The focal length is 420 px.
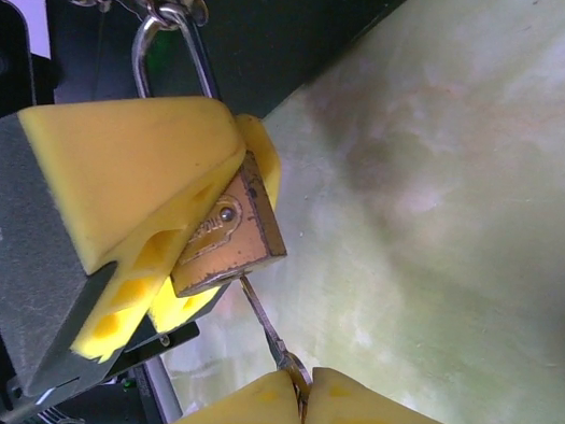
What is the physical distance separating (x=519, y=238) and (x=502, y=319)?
1.7cm

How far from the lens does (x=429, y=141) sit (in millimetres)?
107

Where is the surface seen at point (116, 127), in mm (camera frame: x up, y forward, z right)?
(16, 82, -32)

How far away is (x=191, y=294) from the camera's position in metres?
0.101

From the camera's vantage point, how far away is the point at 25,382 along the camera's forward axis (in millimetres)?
84

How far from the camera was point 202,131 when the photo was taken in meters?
0.086

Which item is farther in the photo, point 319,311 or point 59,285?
point 319,311

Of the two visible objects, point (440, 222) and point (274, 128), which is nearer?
point (440, 222)

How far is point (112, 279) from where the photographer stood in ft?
0.263

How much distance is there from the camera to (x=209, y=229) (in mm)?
93

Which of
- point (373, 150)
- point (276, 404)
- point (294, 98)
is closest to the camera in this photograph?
point (276, 404)

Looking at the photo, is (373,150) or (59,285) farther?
(373,150)

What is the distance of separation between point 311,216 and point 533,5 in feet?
0.297

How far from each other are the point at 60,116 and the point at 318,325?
0.100 metres

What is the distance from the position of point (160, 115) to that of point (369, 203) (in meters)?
0.067

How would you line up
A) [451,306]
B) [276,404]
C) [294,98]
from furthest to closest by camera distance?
[294,98] > [451,306] > [276,404]

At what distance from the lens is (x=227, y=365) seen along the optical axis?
0.686 ft

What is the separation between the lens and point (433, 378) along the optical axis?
0.097 metres

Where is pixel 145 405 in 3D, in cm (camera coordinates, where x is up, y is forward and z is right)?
(-15.6, 33.3, -11.0)

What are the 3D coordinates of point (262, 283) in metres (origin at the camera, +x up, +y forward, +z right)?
(-0.032, 0.184, -0.009)

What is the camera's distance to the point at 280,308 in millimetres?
167

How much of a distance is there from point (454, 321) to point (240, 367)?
0.418ft

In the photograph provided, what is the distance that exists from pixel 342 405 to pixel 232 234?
0.134ft
